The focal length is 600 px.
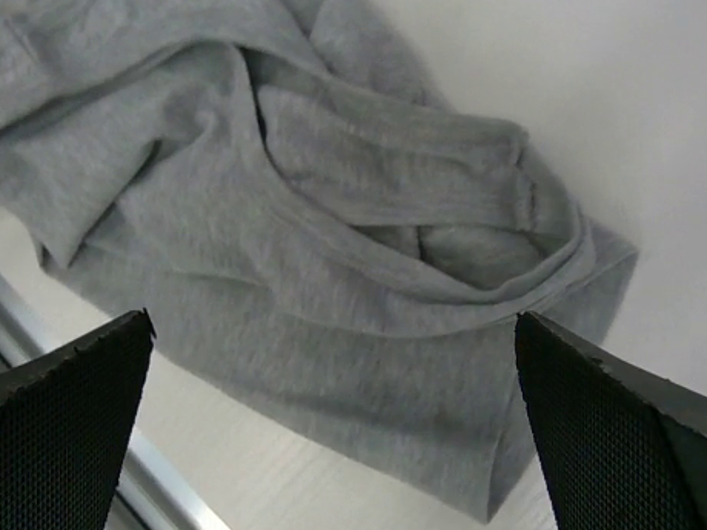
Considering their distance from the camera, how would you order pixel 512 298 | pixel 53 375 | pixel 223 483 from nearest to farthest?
pixel 53 375
pixel 512 298
pixel 223 483

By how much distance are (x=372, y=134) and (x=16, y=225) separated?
7.61 inches

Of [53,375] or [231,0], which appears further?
[231,0]

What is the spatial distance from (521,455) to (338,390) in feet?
0.252

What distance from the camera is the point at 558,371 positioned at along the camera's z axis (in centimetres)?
12.2

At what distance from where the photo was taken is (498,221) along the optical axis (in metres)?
0.232

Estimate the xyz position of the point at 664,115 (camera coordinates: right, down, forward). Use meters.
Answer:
(0.127, -0.061, 0.243)

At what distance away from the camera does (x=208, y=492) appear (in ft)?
0.862

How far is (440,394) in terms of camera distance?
24.5 centimetres

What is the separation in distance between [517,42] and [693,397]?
0.201 m

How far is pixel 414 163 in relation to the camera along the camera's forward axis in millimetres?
230

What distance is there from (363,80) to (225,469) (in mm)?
174

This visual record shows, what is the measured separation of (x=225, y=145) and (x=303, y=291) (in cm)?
6.8

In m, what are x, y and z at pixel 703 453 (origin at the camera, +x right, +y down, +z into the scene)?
(0.043, 0.023, 0.075)

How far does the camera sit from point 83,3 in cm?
25.7

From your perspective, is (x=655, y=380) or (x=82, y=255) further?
(x=82, y=255)

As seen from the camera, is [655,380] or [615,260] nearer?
[655,380]

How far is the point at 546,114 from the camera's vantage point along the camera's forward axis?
252 mm

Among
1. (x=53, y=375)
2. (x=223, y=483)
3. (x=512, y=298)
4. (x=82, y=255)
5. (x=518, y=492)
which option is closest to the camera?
(x=53, y=375)

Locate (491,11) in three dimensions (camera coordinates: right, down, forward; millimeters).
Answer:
(61, -112, 262)

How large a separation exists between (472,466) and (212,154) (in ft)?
0.519

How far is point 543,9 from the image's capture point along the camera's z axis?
0.258 metres

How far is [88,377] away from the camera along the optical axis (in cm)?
11.2
